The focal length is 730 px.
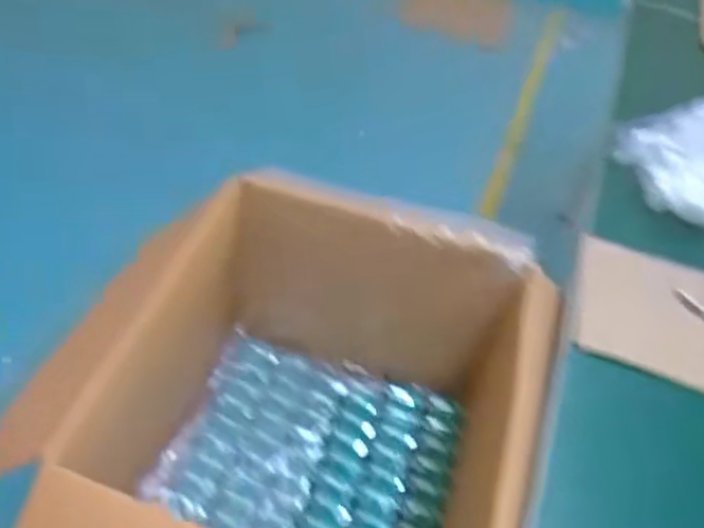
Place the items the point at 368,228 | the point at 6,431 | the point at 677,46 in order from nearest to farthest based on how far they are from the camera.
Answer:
the point at 368,228 < the point at 6,431 < the point at 677,46

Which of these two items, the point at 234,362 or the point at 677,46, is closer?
the point at 234,362

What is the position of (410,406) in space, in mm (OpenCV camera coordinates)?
(79, 209, 1082)

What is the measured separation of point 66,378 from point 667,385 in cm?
89.8

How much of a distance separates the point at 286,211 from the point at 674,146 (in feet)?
1.781

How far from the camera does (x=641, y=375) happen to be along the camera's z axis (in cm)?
84.3

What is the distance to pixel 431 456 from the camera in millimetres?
1035

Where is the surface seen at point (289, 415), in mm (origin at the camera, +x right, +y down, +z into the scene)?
(-95, 222, 1065)

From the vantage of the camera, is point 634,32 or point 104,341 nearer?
point 104,341

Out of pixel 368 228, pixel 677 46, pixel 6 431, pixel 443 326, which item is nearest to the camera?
pixel 368 228

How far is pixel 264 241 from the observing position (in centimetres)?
103.2

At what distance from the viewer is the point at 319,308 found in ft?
3.604

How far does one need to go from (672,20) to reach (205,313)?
107.5 centimetres

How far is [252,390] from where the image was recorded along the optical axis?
1072 millimetres

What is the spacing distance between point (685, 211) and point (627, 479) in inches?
14.62

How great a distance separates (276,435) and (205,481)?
0.128 m

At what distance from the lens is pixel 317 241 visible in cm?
101.0

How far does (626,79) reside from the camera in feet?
5.393

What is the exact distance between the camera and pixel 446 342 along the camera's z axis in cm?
108.8

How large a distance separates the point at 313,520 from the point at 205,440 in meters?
0.192

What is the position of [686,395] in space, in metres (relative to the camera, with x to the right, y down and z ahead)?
(0.353, 0.142, 0.833)

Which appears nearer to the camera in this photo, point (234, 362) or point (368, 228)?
point (368, 228)

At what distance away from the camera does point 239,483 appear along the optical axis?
0.989 m
